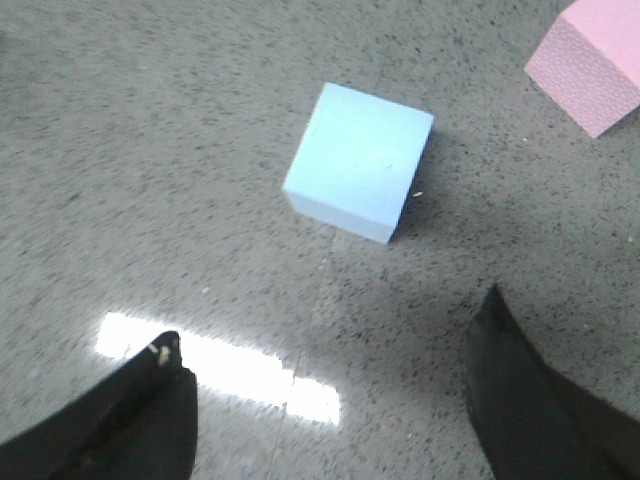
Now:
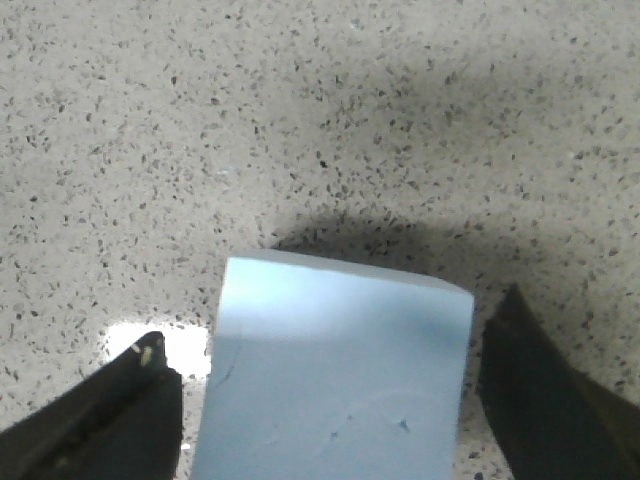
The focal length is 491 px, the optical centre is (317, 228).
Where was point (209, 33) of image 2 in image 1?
out of view
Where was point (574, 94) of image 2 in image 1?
[326, 65]
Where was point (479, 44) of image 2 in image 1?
[285, 31]
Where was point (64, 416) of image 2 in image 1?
on the gripper
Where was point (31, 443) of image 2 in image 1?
on the gripper
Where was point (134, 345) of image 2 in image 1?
on the gripper
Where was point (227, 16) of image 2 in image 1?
out of view
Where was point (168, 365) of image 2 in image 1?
on the gripper
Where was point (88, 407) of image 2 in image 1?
on the gripper
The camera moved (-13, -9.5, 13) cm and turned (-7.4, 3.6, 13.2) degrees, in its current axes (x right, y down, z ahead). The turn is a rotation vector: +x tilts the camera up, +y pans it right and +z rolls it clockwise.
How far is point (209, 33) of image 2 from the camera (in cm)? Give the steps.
In image 1: out of view, so can't triangulate
Depth ≈ 17.6 cm
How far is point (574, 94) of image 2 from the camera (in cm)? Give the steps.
In image 1: (326, 65)
Lens distortion: small
With the camera's turn undone = (326, 65) rotated by (7.4, -3.6, -13.2) degrees = (248, -3)
Parallax in x = 248 - 574 = -326 px
Pixels from centre = 248 - 317 = -69 px
Depth = (focal length · move right - pixels from centre · move ahead) / parallax = (491 · (-13) - (-69) · 13) / (-326) = (-6383 - (-897)) / (-326) = -5486 / (-326) = 16.8 cm
